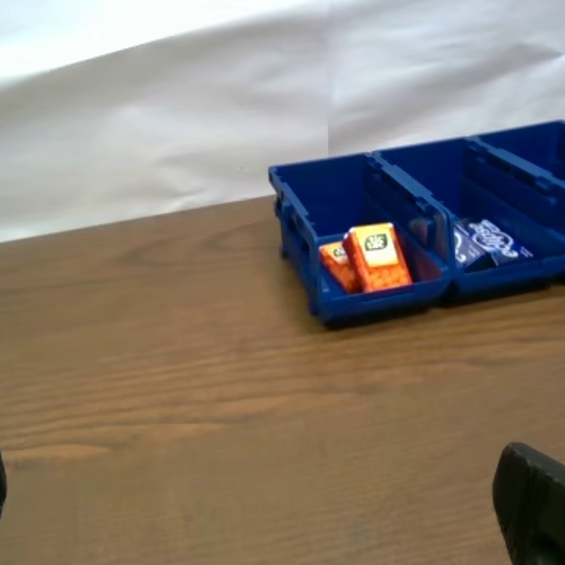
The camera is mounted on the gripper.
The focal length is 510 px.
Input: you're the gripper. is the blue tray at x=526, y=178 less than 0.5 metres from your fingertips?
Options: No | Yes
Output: Yes
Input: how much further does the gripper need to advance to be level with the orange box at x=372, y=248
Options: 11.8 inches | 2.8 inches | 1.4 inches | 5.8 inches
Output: 11.8 inches
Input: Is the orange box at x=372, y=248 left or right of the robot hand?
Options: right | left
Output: right
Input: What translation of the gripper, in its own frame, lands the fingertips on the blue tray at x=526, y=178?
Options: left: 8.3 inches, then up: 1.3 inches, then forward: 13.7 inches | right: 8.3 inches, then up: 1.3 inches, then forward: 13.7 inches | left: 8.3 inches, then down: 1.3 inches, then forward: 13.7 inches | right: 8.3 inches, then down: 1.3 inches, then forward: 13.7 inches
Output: right: 8.3 inches, then down: 1.3 inches, then forward: 13.7 inches
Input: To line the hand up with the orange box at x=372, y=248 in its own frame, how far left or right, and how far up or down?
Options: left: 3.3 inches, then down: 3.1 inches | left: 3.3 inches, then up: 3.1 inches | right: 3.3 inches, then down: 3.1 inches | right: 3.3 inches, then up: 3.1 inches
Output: right: 3.3 inches, then down: 3.1 inches
